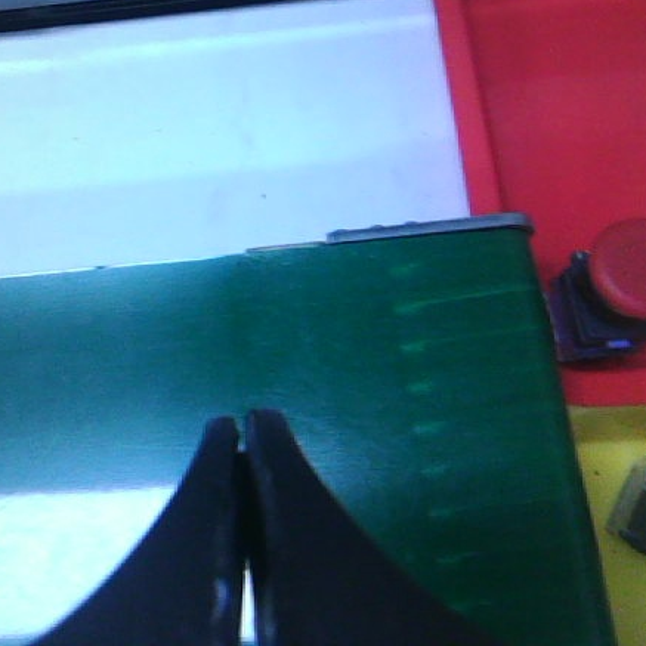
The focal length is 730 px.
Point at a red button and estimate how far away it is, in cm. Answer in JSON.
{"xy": [645, 265], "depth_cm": 26.1}
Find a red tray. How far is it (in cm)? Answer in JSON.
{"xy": [578, 40], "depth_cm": 38.2}
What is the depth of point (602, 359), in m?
0.312
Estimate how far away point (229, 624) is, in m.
0.064
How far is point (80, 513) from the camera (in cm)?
26.4
